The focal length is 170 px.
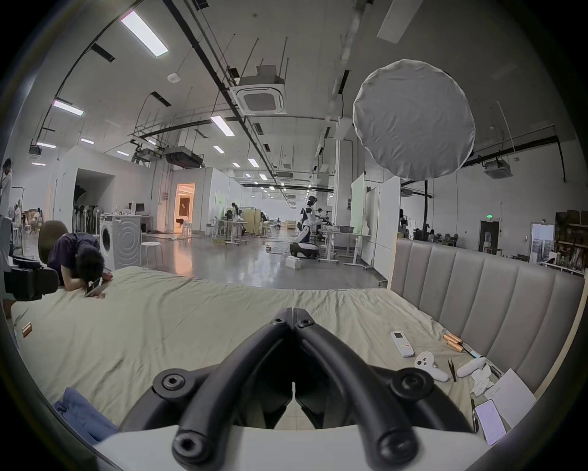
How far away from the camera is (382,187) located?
3086mm

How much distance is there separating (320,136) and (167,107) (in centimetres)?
599.9

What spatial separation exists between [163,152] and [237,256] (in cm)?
541.4

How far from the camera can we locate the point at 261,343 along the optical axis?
0.230ft

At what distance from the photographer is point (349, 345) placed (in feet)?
1.650

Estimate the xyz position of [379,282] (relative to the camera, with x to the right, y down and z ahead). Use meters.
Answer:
(1.340, 0.741, 2.473)

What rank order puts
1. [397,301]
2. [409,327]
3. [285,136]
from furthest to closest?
1. [285,136]
2. [397,301]
3. [409,327]

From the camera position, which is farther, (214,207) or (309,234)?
(214,207)

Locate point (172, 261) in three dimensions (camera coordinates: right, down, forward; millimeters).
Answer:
(-2518, 522, 2999)

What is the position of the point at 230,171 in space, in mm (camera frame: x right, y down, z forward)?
(-2977, -2991, 7464)

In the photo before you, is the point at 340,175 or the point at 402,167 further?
the point at 340,175

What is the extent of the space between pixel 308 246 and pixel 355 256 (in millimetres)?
1134

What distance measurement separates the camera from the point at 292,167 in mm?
7637

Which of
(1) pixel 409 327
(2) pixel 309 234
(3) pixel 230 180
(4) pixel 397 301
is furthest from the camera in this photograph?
(3) pixel 230 180

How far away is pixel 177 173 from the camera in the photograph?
637.6 cm

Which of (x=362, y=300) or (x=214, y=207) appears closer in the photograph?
(x=362, y=300)

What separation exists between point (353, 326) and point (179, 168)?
28.257 feet

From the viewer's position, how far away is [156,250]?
2.100 metres

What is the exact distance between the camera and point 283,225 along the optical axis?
276.21 inches

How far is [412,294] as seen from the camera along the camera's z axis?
2.535ft

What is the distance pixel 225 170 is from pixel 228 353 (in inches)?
328.68

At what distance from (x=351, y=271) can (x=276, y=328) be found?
11.434 ft

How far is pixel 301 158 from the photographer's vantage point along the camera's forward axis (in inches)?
297.51
